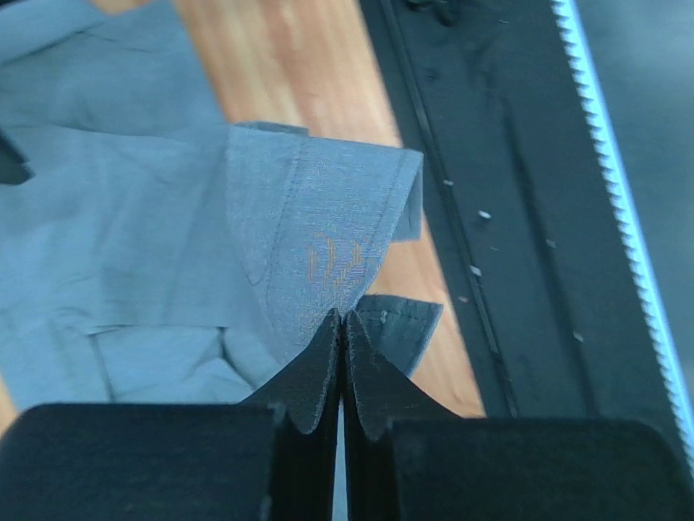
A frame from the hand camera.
The camera's distance to the surface at (164,264) comes out to 38.8 cm.
The surface at (445,174) lies at roughly 37.0 cm from the camera.
The range from the camera to the surface at (179,296) is 38.9 cm.
Going straight from the surface at (445,174) to the surface at (179,296) covers 23.8 cm.
